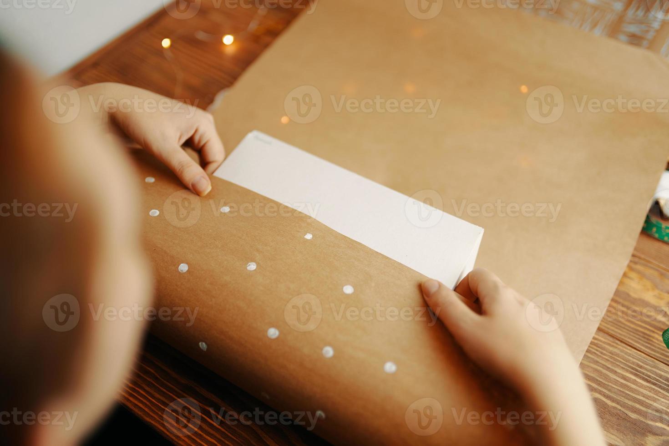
<question>Under 70 cm from the camera, the white object in background at (357, 206)? Answer in JSON.</question>
<answer>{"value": true}</answer>
<question>depth of pixel (446, 376) relative to pixel (102, 232), how much more
Use centimeters. Round it. Answer in JSON.</question>
<answer>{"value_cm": 11}</answer>
<question>Work out how far pixel (192, 225) is from the camera's viewpoint. Use centimeters. Round it. Answer in JSON.</question>
<answer>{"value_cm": 39}</answer>
<question>I want to know how far the white object in background at (357, 206) is from pixel (192, 225). Use centimeters. Round it. Answer in JSON.</question>
<answer>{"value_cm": 13}</answer>
